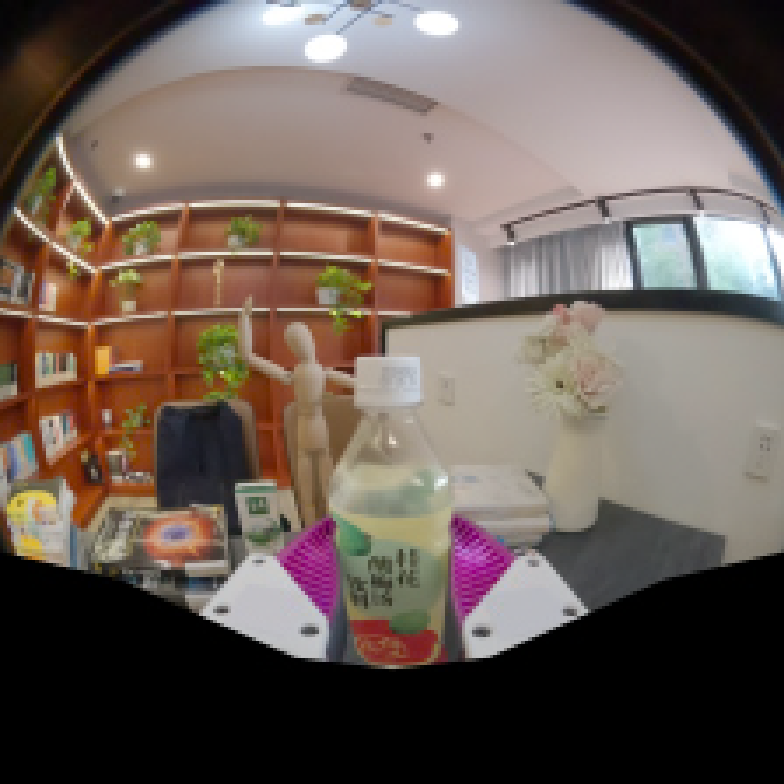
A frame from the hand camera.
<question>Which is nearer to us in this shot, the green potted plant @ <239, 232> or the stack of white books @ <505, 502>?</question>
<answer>the stack of white books</answer>
